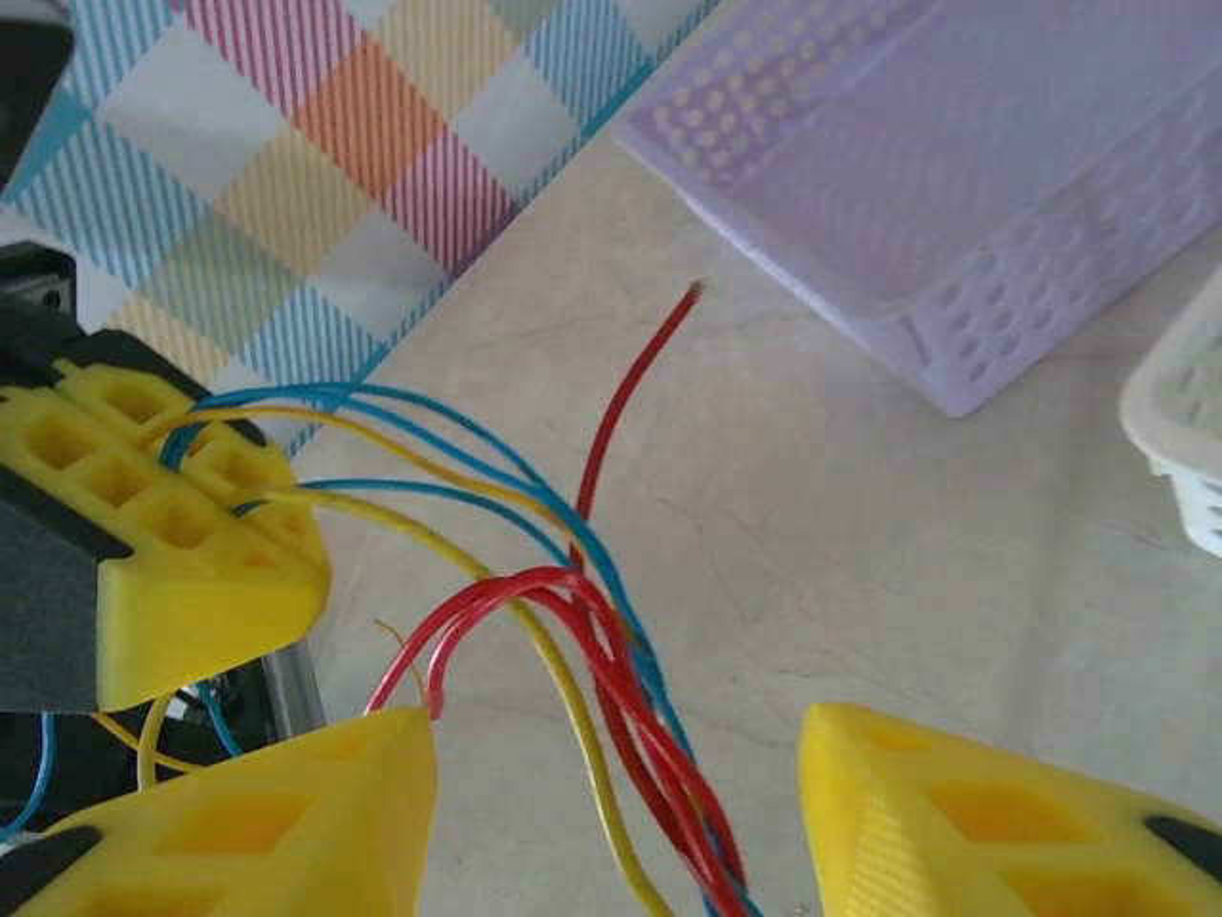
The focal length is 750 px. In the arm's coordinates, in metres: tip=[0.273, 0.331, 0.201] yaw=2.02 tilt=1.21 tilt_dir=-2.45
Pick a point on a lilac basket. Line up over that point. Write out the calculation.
Lilac basket: at (957, 172)
Where the gripper would land: below the image
Error right in the image ≈ 0.092 m
Error up in the image ≈ 0.305 m
Image right, in the arm's axes = (cos(yaw), sin(yaw)) = (cos(2.02), sin(2.02)) = (-0.434, 0.901)
Image up, in the arm's axes = (-sin(yaw), cos(yaw)) = (-0.901, -0.434)
Move = error right × image right + error up × image up = 0.092 × (-0.434, 0.901) + 0.305 × (-0.901, -0.434) = (-0.315, -0.049) m
Target = tip + move = (0.273, 0.331) + (-0.315, -0.049) = (-0.042, 0.282) m
Distance to move = √((-0.315)² + (-0.049)²) = 0.319 m
Lined up before moving (within 0.02 m)? 0.319 ≥ 0.02, so no
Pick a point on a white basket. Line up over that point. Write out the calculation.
White basket: at (1173, 392)
Where the gripper would land: below the image
Error right in the image ≈ 0.097 m
Error up in the image ≈ 0.098 m
Image right, in the arm's axes = (cos(yaw), sin(yaw)) = (cos(2.02), sin(2.02)) = (-0.434, 0.901)
Image up, in the arm's axes = (-sin(yaw), cos(yaw)) = (-0.901, -0.434)
Move = error right × image right + error up × image up = 0.097 × (-0.434, 0.901) + 0.098 × (-0.901, -0.434) = (-0.130, 0.045) m
Target = tip + move = (0.273, 0.331) + (-0.130, 0.045) = (0.143, 0.376) m
Distance to move = √((-0.130)² + 0.045²) = 0.138 m
Lined up before moving (within 0.02 m)? 0.138 ≥ 0.02, so no
